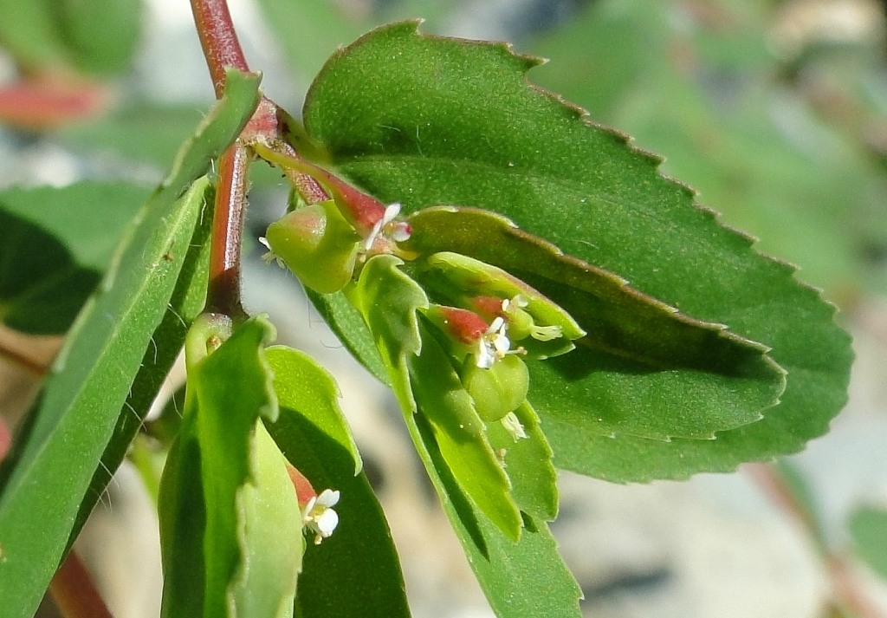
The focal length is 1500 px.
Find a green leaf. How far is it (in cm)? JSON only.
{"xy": [592, 217], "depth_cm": 4.2}
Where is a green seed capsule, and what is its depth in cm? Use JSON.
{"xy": [316, 246], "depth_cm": 3.7}
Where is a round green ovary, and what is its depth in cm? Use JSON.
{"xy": [496, 387], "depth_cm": 3.8}
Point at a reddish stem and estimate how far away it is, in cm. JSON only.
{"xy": [227, 233], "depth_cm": 3.9}
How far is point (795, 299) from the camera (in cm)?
4.4
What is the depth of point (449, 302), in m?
0.039
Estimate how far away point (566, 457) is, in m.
0.043
